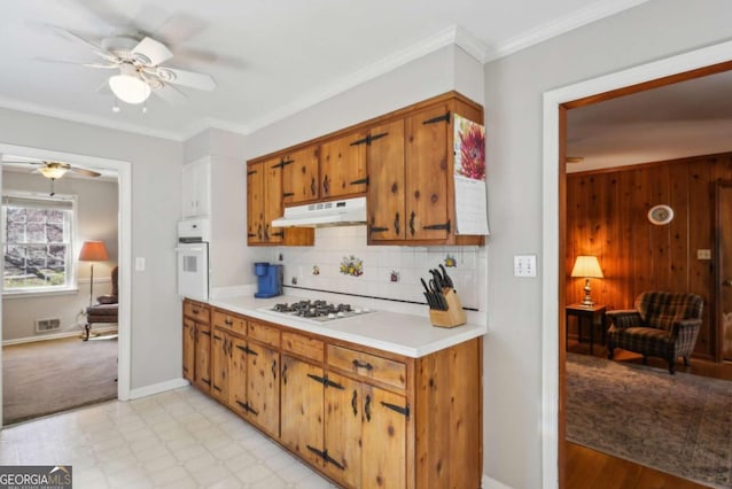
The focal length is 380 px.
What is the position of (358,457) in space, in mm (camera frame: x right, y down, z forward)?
(-39, 1112, 1994)

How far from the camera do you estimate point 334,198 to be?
2.64m

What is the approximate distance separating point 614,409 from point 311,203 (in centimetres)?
301

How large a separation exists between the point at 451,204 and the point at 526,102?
0.71m

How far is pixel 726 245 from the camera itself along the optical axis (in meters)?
4.46

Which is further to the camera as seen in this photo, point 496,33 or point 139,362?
point 139,362

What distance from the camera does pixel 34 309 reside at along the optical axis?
5.52 metres

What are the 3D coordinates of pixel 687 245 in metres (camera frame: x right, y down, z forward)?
(3.92, 0.01, 4.65)

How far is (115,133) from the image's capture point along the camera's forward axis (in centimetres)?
344

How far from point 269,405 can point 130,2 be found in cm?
241

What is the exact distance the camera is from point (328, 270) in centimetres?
324

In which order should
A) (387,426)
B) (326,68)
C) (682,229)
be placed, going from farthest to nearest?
(682,229)
(326,68)
(387,426)

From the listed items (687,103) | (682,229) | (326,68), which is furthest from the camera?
(682,229)

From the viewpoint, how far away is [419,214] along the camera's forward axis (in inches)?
82.9

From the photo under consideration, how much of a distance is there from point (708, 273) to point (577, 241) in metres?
1.48

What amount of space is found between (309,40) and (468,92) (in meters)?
0.92

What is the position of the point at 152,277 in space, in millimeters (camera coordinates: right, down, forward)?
(-2026, 310, 3616)

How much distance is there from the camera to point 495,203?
2.16 m

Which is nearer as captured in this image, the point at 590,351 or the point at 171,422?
the point at 171,422

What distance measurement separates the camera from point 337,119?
263cm

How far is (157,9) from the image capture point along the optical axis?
181 cm

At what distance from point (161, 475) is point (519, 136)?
2.89 metres

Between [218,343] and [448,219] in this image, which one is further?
[218,343]
